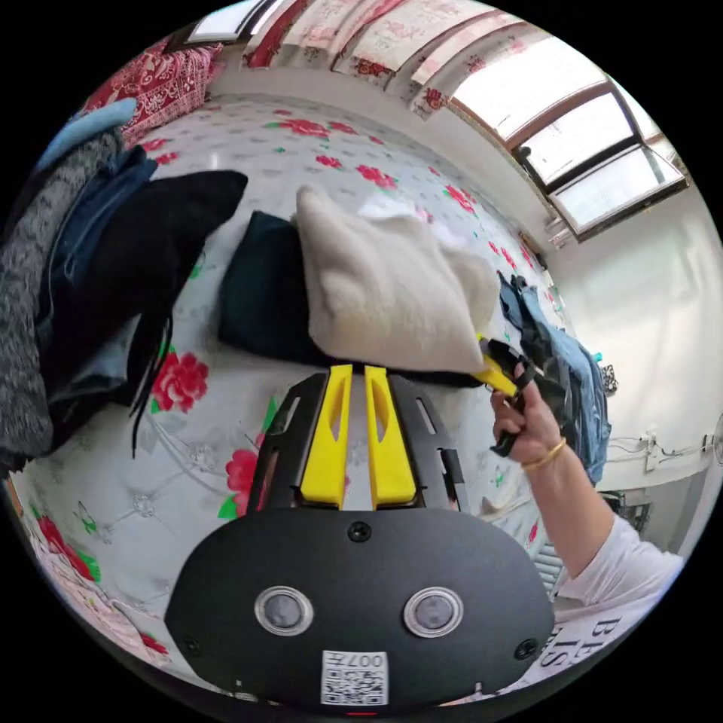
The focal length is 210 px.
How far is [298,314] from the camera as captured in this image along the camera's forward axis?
0.24 meters

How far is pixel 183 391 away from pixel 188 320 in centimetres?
8.5

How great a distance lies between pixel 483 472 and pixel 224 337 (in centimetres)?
47.6

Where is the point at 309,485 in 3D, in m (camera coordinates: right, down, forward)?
(-0.019, 0.040, 0.063)

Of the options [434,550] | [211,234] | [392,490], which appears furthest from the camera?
[211,234]

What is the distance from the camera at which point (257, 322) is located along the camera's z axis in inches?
8.13

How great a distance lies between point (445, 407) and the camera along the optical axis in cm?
33.9

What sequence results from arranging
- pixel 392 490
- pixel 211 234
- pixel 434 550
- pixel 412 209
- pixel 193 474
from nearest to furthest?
pixel 434 550 → pixel 392 490 → pixel 193 474 → pixel 211 234 → pixel 412 209

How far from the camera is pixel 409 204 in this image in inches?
19.08

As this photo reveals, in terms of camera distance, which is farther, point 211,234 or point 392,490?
point 211,234

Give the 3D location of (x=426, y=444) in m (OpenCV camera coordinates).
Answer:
(0.024, 0.030, 0.077)

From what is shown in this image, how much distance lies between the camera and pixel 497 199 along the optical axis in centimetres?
95.8

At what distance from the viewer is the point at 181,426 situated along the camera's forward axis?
16.9cm

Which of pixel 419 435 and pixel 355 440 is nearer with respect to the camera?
pixel 419 435

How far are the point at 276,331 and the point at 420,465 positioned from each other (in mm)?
203

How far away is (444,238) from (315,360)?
20.72 inches

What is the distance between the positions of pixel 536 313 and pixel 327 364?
721mm

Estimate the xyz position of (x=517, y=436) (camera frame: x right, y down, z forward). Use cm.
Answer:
(20.2, 9.3, 22.9)

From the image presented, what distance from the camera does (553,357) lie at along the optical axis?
0.49 m

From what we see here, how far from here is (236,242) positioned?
24.6 centimetres

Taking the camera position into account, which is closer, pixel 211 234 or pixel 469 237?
pixel 211 234

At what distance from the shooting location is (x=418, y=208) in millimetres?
500

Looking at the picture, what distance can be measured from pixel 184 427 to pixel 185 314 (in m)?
0.13
